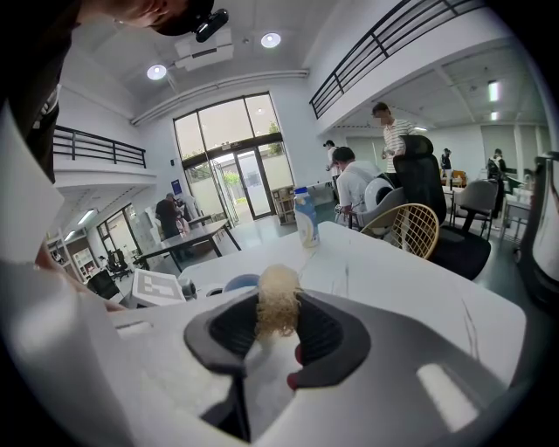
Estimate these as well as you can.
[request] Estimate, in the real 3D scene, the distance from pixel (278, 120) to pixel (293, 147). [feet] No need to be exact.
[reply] about 4 ft
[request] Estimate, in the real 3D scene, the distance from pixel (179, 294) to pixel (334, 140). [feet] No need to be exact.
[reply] about 18 ft
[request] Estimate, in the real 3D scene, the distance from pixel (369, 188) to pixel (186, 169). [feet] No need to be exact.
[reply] about 17 ft
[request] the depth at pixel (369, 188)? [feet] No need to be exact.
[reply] about 3 ft
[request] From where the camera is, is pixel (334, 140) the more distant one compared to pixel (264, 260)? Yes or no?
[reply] yes
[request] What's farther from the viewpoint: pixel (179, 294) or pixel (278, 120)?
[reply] pixel (278, 120)
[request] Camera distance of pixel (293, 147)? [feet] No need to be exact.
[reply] about 13 ft
